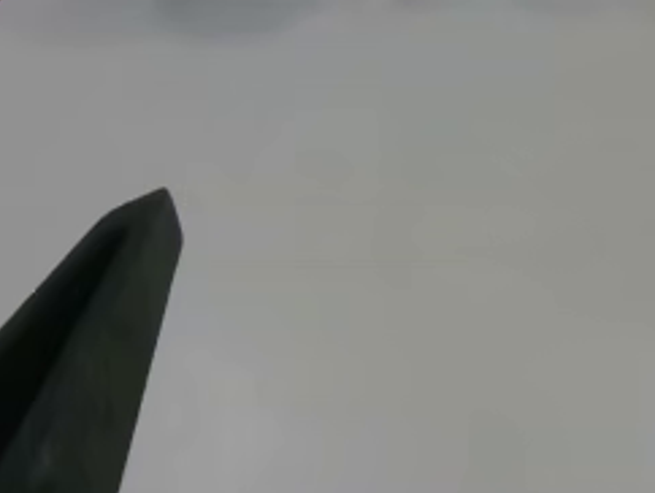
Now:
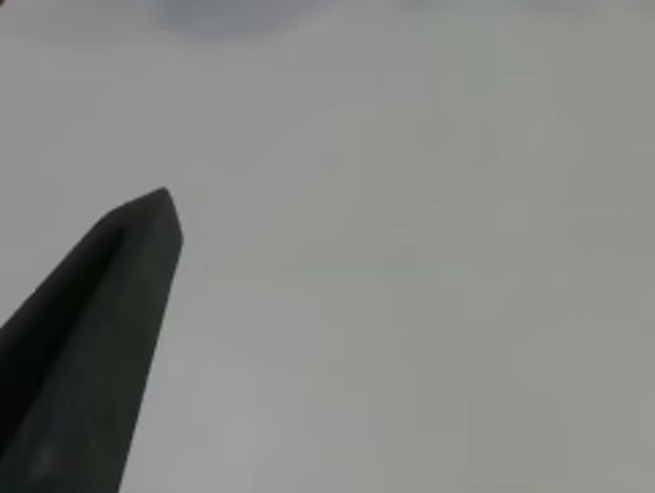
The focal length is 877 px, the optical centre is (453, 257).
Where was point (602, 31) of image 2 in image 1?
[601, 29]
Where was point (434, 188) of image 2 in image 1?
[433, 187]
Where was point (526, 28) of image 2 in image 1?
[525, 26]
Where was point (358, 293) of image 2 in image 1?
[357, 293]
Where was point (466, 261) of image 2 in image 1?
[466, 261]
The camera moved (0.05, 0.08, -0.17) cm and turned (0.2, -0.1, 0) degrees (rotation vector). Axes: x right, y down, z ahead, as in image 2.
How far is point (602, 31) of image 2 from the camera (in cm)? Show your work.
In image 1: (601, 29)
Lens distortion: small
Without the rotation = (601, 29) rotated by (-0.2, 0.1, 0) degrees = (602, 32)
Shift in y = 32 - 31 = 1 px, too small to triangulate
Estimated depth ≈ 44.6 cm
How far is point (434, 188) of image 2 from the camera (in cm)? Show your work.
In image 1: (433, 187)
Lens distortion: small
Without the rotation = (433, 187) rotated by (-0.2, 0.1, 0) degrees = (435, 190)
Shift in y = 190 - 188 = 2 px, too small to triangulate
Estimated depth ≈ 35.3 cm
